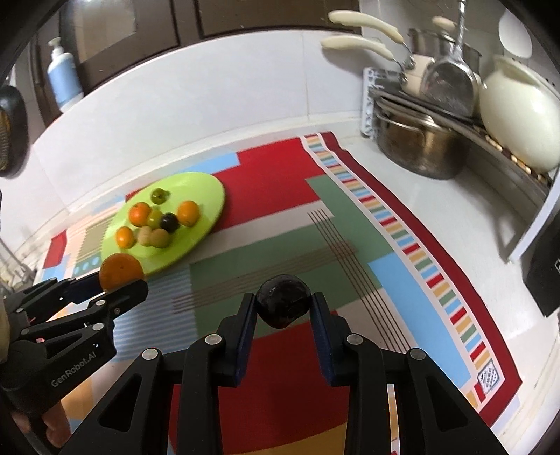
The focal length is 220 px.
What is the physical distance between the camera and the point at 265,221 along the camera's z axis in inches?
10.60

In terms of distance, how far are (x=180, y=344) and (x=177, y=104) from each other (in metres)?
0.36

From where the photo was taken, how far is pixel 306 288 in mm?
111

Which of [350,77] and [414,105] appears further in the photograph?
[350,77]

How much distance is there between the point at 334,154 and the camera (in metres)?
0.36

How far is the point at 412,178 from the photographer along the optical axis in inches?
12.24

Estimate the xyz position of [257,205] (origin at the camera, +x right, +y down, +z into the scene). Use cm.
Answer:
(-3.5, -4.9, 29.1)

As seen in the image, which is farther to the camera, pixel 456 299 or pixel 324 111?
pixel 324 111

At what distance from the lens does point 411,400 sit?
4.5 centimetres

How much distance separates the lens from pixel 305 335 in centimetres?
17.4

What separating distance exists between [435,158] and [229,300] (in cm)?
37.4

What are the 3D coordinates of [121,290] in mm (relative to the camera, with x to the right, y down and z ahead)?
(-111, 34, 115)

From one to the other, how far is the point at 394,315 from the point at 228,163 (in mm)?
347

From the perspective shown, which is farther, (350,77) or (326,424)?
(350,77)

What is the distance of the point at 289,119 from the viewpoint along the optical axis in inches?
14.69

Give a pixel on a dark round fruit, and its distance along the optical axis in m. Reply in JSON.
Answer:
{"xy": [282, 305], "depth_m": 0.105}

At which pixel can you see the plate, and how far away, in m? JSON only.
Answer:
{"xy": [210, 195], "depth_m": 0.294}

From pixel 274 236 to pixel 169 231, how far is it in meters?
0.14

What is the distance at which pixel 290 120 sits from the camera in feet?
1.23

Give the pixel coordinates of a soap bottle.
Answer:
[63,80]

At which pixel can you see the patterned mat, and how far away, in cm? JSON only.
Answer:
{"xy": [350, 223], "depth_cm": 25.4}
